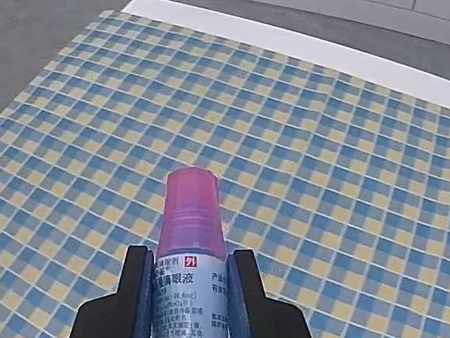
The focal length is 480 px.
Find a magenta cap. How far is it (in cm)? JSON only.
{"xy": [191, 191], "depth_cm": 13.2}
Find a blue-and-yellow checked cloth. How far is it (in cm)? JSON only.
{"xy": [420, 233], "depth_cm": 35.4}
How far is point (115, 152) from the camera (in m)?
0.438
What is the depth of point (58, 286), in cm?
35.8
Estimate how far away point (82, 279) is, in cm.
36.0
